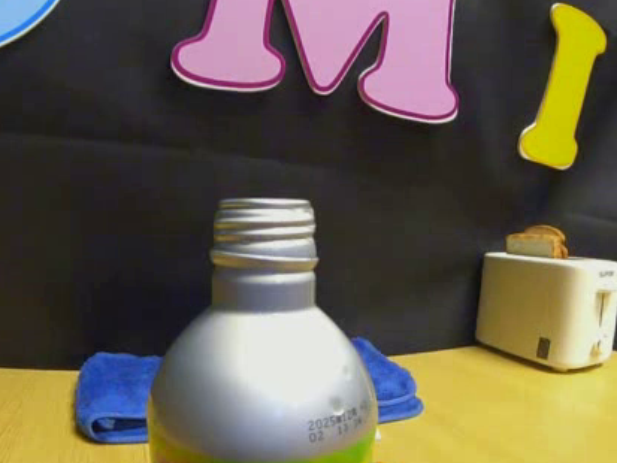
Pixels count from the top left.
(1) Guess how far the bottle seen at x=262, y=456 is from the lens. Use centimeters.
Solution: 8.4cm.
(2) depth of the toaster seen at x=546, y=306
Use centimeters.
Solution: 59.3cm.
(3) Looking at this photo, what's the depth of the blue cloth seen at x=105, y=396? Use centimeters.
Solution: 33.4cm.
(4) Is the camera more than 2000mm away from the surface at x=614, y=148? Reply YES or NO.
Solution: NO.
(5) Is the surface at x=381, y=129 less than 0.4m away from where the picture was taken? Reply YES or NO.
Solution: NO.
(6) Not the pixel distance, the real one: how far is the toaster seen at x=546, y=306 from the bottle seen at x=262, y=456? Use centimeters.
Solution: 61.2cm.
